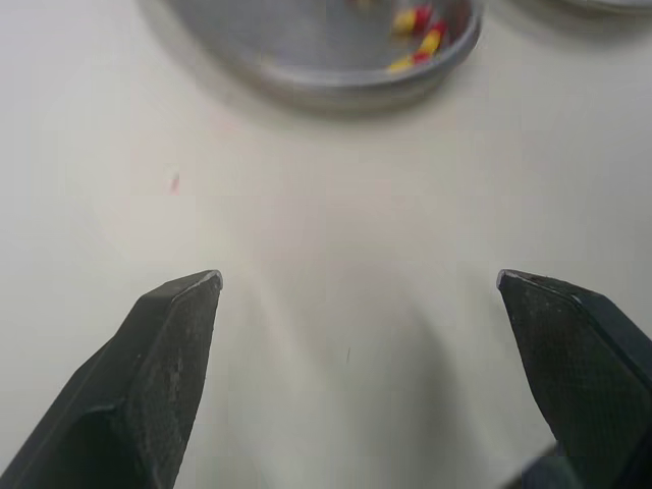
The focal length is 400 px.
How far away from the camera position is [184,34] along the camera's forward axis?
174 millimetres

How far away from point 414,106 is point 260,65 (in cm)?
6.5

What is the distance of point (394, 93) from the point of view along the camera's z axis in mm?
147

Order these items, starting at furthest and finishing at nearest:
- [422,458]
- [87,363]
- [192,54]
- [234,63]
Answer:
[192,54] > [234,63] > [422,458] > [87,363]

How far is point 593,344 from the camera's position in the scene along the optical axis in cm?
6.8

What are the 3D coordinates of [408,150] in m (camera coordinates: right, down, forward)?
(0.031, -0.038, 0.158)

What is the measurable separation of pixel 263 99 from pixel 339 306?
0.296 feet

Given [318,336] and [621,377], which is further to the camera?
[318,336]

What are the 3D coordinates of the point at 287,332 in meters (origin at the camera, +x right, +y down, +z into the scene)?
(-0.013, 0.027, 0.123)

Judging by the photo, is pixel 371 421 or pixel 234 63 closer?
pixel 371 421

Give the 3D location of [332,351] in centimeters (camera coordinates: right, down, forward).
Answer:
(0.1, 3.2, 12.2)

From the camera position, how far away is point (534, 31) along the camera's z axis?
0.640 ft

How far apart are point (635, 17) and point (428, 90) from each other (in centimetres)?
13.0

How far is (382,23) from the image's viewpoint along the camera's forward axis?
18.7 cm

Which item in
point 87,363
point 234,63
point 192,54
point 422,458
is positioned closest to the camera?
point 87,363

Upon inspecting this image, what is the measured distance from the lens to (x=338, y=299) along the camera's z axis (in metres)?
0.130

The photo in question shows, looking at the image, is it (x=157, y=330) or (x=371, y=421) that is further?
(x=371, y=421)

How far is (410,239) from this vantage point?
0.463 ft

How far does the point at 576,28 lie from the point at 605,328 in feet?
0.643

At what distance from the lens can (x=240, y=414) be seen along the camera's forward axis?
111 millimetres

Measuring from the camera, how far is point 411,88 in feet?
0.485

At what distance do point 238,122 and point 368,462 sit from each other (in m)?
0.126

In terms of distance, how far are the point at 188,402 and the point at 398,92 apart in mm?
123
